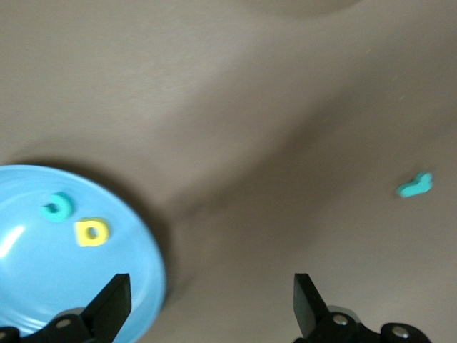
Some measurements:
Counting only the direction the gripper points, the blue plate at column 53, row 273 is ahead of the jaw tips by 86mm.
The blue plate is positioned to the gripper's left.
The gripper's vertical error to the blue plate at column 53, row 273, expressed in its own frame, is 37mm down.
